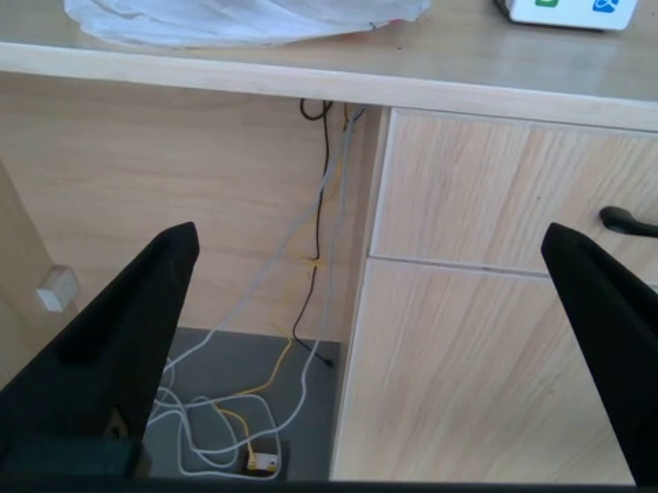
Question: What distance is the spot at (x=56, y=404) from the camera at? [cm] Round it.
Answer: Around 7 cm

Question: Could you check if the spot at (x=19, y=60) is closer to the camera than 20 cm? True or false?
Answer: False

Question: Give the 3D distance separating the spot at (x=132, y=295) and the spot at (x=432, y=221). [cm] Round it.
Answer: Around 30 cm

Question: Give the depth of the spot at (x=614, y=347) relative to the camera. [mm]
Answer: Around 95 mm

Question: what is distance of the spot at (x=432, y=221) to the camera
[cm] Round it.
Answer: Around 36 cm

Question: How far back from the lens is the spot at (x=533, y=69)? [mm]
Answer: Around 305 mm

